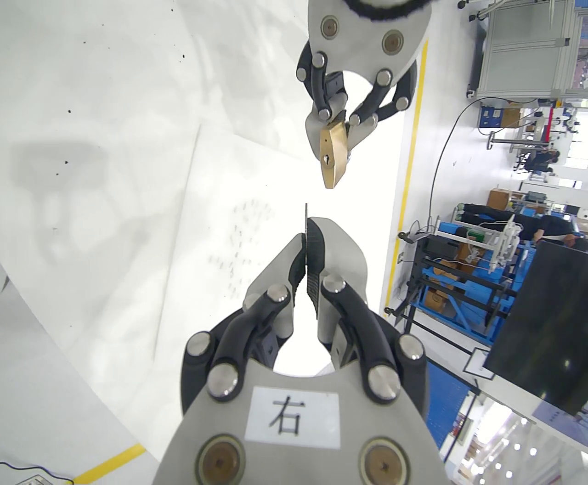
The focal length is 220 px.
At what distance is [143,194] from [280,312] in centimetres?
20.7

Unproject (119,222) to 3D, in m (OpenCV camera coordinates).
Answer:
(-0.177, -0.011, 0.204)

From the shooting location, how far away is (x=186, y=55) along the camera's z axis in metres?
0.195

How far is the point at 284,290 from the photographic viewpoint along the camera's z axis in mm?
85

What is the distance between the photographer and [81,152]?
17.2 centimetres

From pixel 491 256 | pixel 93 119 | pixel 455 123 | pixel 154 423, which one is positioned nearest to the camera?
pixel 93 119

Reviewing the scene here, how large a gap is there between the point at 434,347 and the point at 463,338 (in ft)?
1.449

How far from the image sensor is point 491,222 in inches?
125.56

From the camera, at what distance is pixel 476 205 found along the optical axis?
336.9 centimetres

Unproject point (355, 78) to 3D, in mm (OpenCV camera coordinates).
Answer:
(88, -237, 326)

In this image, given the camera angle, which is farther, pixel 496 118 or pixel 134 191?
pixel 496 118

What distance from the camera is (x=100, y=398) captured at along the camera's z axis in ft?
0.795

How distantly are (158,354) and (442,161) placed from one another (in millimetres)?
3051

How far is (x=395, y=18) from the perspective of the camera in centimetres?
11.6

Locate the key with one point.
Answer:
[305,220]

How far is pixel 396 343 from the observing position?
7.2 centimetres

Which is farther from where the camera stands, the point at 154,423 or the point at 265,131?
the point at 154,423

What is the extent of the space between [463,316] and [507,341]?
0.785m

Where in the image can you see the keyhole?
(326, 160)
